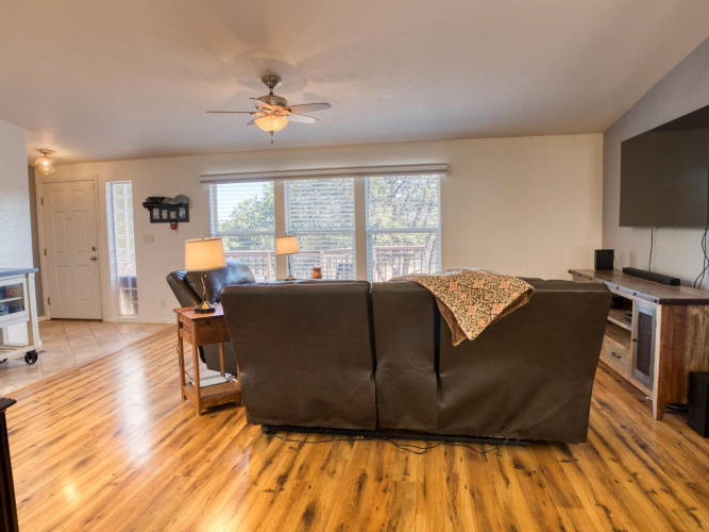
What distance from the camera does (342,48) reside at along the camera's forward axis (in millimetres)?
2915

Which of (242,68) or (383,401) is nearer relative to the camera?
(383,401)

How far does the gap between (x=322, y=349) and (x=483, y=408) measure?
2.82ft

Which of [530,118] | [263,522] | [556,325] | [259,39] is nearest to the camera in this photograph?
[263,522]

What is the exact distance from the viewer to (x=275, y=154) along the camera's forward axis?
5.45 meters

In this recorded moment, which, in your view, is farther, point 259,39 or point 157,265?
point 157,265

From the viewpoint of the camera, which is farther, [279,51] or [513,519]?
[279,51]

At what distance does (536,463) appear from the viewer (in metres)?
2.20

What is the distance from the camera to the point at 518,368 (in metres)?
2.18

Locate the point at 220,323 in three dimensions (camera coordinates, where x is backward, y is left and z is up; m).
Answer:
(-2.73, 0.86, -0.37)

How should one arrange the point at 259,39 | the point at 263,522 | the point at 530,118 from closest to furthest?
1. the point at 263,522
2. the point at 259,39
3. the point at 530,118

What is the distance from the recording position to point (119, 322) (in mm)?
5704

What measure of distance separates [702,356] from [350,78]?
9.58ft

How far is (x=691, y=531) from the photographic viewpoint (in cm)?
173

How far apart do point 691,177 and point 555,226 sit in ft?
6.71

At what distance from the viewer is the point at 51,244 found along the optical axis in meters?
5.87

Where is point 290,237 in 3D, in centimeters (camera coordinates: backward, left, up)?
(-460, 68, 30)

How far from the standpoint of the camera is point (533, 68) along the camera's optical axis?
335cm

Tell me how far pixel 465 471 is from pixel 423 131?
145 inches

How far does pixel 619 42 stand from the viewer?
9.82 feet

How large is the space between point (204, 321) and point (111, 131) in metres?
3.02

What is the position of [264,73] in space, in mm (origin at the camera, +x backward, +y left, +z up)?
(-3206, 675, 1420)

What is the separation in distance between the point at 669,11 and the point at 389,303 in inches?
94.9
